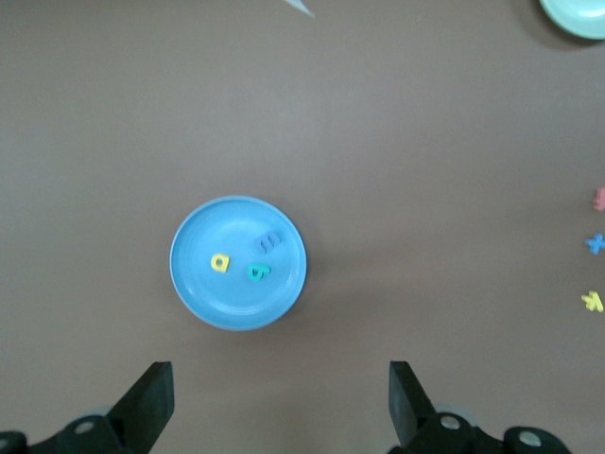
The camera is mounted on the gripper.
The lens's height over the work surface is 54.8 centimetres.
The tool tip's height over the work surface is 39.4 centimetres.
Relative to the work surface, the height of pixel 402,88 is 0.0 centimetres.
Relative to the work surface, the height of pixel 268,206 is 2.5 centimetres.
